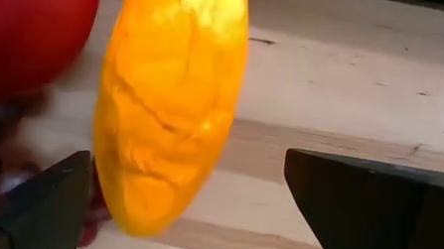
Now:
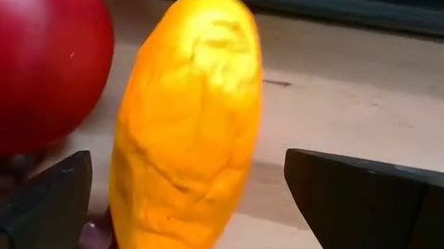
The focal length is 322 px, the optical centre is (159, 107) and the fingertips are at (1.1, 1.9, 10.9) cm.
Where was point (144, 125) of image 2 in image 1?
[132, 62]
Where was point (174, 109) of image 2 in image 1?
[162, 45]
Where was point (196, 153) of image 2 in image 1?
[184, 91]
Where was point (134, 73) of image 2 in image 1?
[122, 14]
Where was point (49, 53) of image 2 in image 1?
out of view
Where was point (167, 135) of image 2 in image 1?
[155, 72]
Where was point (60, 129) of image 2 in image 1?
[43, 74]
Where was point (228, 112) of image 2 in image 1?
[217, 51]
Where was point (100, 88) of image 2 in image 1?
[85, 34]
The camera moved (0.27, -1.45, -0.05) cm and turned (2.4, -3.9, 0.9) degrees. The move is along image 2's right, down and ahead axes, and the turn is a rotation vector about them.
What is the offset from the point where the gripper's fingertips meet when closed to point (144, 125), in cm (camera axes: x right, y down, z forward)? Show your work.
Match in image 1: (132, 62)
Lens distortion: small
Without the rotation = (132, 62) rotated by (-2.4, 3.9, -0.9) degrees = (153, 76)
Parallax in y = 76 - 125 = -49 px
Pixels from centre = 76 - 107 = -31 px
Depth = (focal length × move down - pixels from centre × move ahead) / parallax = (322 × (-1.45) - (-31) × (-0.05)) / (-49) = (-466.9 - 1.55) / (-49) = -468.45 / (-49) = 9.6 cm
Right of the camera = (x - centre x) × depth / focal length = (144 - 159) × 9.6 / 322 = -0.4 cm
Down from the camera = (y - centre y) × depth / focal length = (125 - 107) × 9.6 / 322 = 0.5 cm
Offset = (right, down, depth) - fingertips = (-0.4, 0.5, 9.6) - (1.1, 1.9, 10.9) = (-1.5, -1.4, -1.3) cm
Is that point where the fingertips would close? maybe
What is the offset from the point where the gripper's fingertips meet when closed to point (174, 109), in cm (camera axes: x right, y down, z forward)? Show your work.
Match in image 1: (162, 45)
Lens distortion: small
Without the rotation = (162, 45) rotated by (-2.4, 3.9, -0.9) degrees = (183, 59)
Parallax in y = 59 - 109 = -50 px
Pixels from centre = 59 - 107 = -48 px
Depth = (focal length × move down - pixels from centre × move ahead) / parallax = (322 × (-1.45) - (-48) × (-0.05)) / (-50) = (-466.9 - 2.4) / (-50) = -469.3 / (-50) = 9.4 cm
Right of the camera = (x - centre x) × depth / focal length = (174 - 159) × 9.4 / 322 = 0.4 cm
Down from the camera = (y - centre y) × depth / focal length = (109 - 107) × 9.4 / 322 = 0.1 cm
Offset = (right, down, depth) - fingertips = (0.4, 0.1, 9.4) - (1.1, 1.9, 10.9) = (-0.7, -1.8, -1.5) cm
Is that point where the fingertips would close? no
